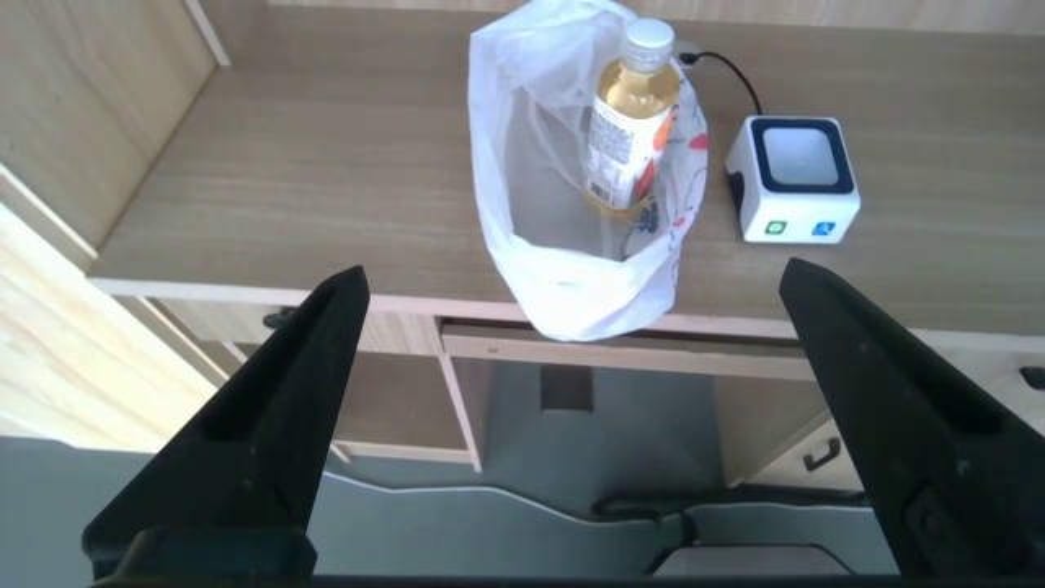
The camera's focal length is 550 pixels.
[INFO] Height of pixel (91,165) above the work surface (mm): 50
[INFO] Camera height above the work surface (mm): 412
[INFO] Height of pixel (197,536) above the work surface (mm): 341
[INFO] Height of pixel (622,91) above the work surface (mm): 136
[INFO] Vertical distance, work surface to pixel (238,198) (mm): 0
